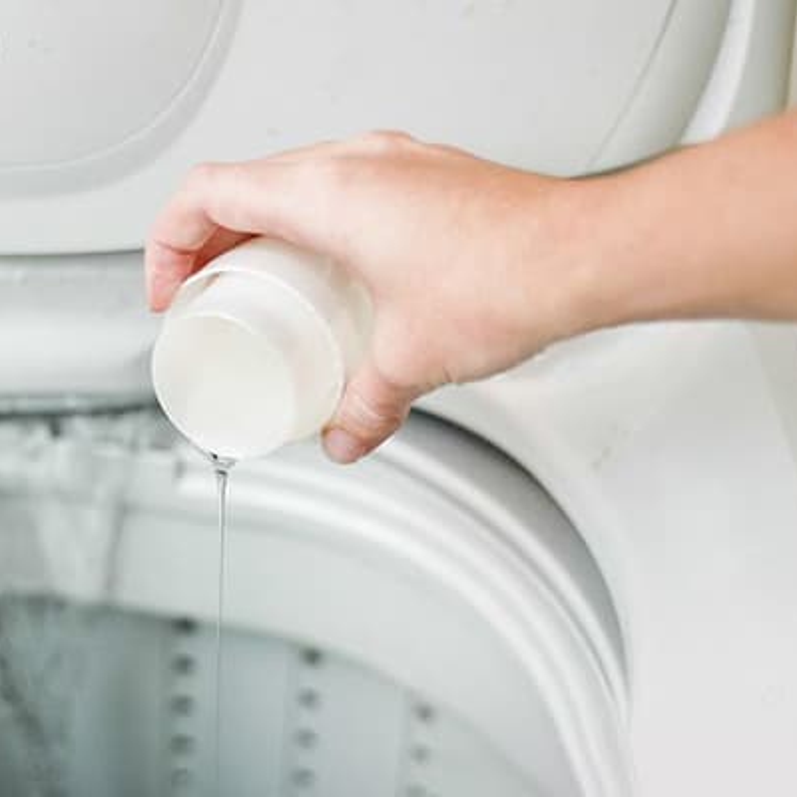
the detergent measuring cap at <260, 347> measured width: 60 millimetres
